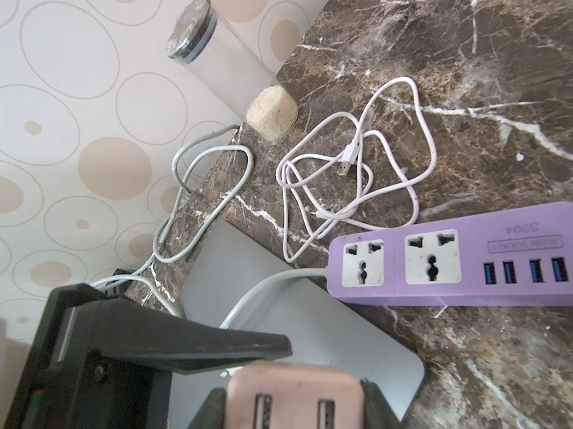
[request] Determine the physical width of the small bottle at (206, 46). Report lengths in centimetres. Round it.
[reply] 6 centimetres
